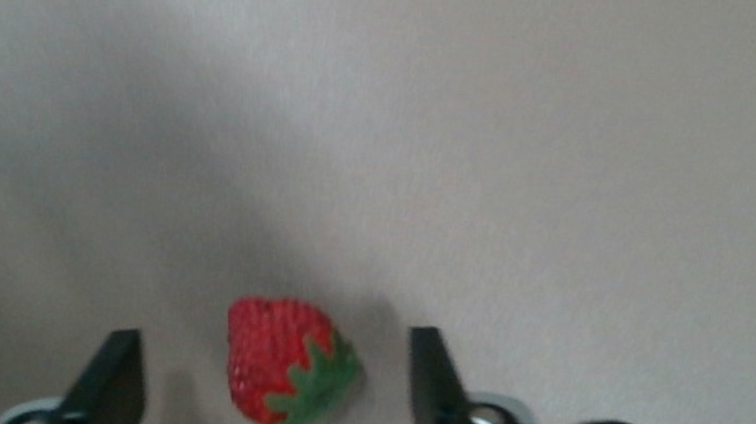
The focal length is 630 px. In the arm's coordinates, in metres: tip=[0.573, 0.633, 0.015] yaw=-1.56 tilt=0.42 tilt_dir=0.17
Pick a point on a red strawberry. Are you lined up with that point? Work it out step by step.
Red strawberry: at (290, 361)
Where the gripper would land: (276, 356)
Gap right in the picture ≈ 0.005 m
Gap up in the picture ≈ -0.001 m
Picture right, in the arm's axes = (cos(yaw), sin(yaw)) = (cos(-1.56), sin(-1.56)) = (0.011, -1.000)
Picture up, in the arm's axes = (-sin(yaw), cos(yaw)) = (1.000, 0.011)
Move = gap right × picture right + gap up × picture up = 0.005 × (0.011, -1.000) + (-0.001) × (1.000, 0.011) = (-0.001, -0.005) m
Target = tip + move = (0.573, 0.633) + (-0.001, -0.005) = (0.572, 0.628) m
Distance to move = √((-0.001)² + (-0.005)²) = 0.005 m
Lined up (within 0.02 m)? 0.005 < 0.02, so yes
